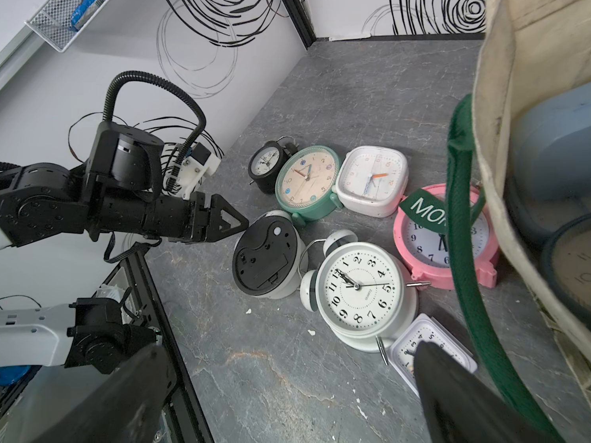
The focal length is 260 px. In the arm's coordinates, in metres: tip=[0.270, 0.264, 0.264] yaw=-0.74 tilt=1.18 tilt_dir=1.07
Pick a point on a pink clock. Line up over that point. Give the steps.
Pink clock: at (422, 248)
Spot straight below the gripper: (414, 398)
Gap right in the image: about 0.048 m
Gap up in the image: about 0.132 m
Image right, in the arm's axes = (cos(yaw), sin(yaw)) = (cos(-0.74), sin(-0.74)) = (0.738, -0.674)
Image up, in the arm's axes = (-sin(yaw), cos(yaw)) = (0.674, 0.738)
Move = gap right * image right + gap up * image up = 0.048 * (0.738, -0.674) + 0.132 * (0.674, 0.738) = (0.124, 0.065) m
Goal = tip + move = (0.270, 0.264) + (0.124, 0.065) = (0.394, 0.329) m
Length of the move = sqrt(0.124^2 + 0.065^2) = 0.140 m
Lined up to begin with (within 0.02 m)? 0.140 >= 0.02, so no
